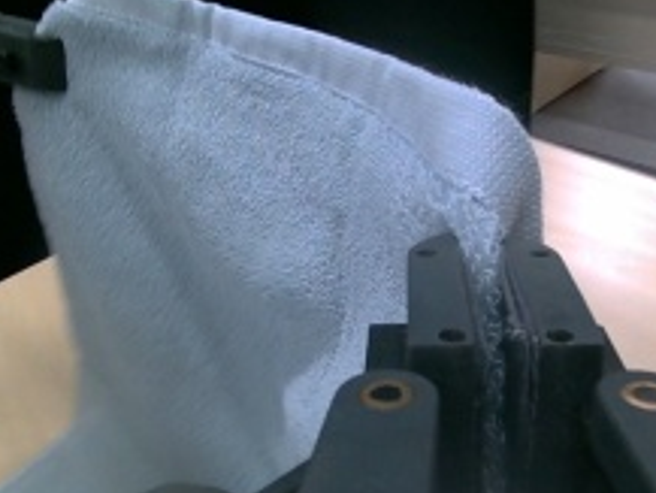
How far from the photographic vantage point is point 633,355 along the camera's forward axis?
0.36 metres

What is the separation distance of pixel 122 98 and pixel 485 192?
18.4 cm

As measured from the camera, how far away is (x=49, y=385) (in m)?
0.47

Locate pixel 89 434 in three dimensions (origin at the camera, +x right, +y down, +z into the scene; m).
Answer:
(-0.143, 0.114, 0.421)

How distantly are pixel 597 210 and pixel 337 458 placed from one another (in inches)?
18.29

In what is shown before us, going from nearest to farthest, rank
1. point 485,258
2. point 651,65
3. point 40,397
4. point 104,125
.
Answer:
point 485,258 → point 104,125 → point 40,397 → point 651,65

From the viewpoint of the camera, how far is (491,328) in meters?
0.09

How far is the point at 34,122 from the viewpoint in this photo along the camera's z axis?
29.8 cm

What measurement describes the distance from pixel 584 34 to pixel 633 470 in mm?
1788

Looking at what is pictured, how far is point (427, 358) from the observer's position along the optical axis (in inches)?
3.00

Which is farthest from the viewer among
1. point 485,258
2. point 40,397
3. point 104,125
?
point 40,397

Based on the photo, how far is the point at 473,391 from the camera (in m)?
0.07

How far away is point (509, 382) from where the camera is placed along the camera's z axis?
8.2 centimetres

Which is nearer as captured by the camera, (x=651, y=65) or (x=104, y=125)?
(x=104, y=125)

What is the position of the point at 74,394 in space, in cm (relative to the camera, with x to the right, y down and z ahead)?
(-16.5, 9.8, 45.9)

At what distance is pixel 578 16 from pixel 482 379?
176.8 centimetres

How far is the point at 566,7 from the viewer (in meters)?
1.63

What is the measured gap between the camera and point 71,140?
0.930 ft

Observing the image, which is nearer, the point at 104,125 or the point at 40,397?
the point at 104,125

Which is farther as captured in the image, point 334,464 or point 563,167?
point 563,167

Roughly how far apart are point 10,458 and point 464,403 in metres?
0.42

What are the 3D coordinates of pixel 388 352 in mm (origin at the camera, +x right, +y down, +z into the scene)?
(8, 14, 88)
